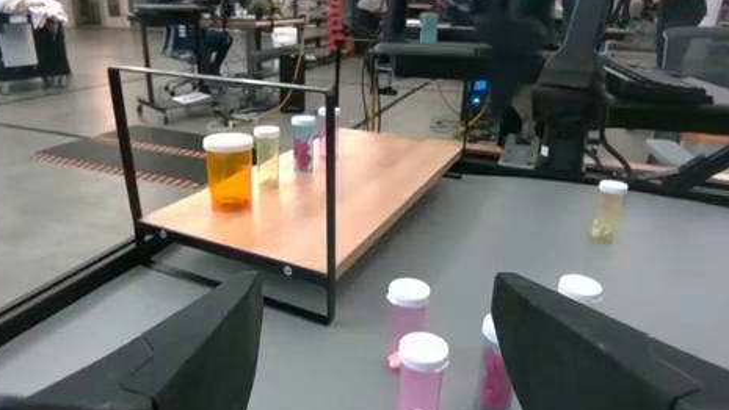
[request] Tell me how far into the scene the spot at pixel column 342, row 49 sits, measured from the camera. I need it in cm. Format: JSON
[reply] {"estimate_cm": 411.7}
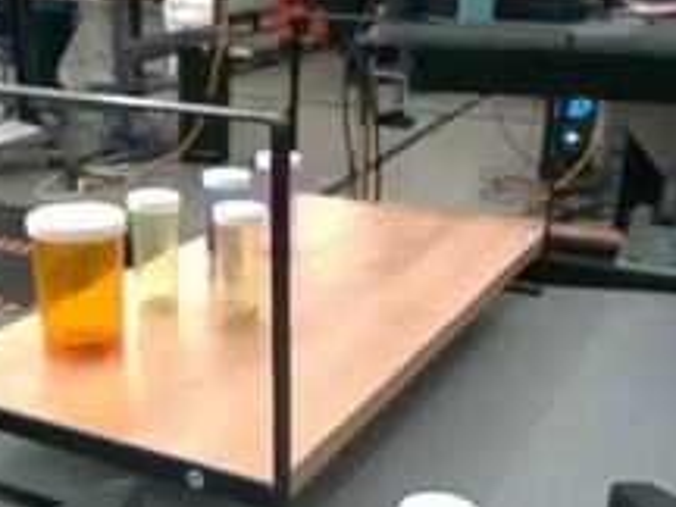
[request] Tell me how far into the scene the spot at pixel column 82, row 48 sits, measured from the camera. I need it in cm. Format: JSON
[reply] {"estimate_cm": 397.7}
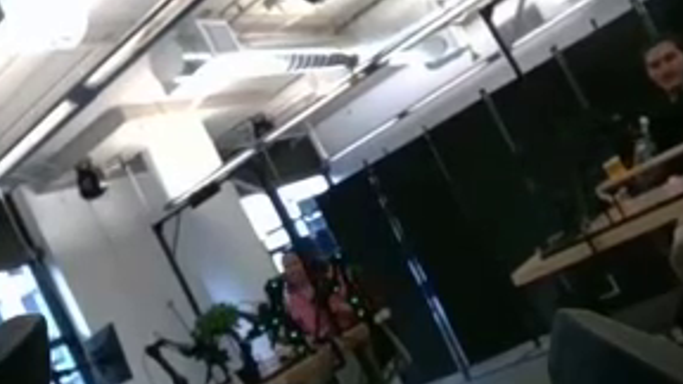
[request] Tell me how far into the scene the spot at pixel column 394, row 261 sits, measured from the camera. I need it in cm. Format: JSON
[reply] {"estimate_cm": 383.2}
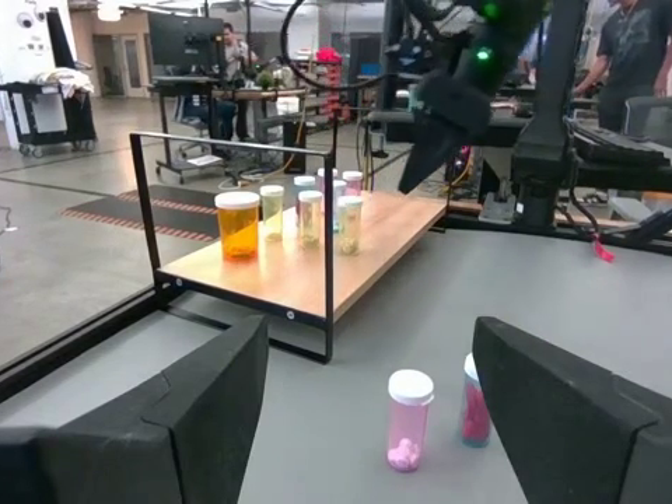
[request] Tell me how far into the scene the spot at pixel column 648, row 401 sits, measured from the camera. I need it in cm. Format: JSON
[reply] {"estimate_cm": 6.5}
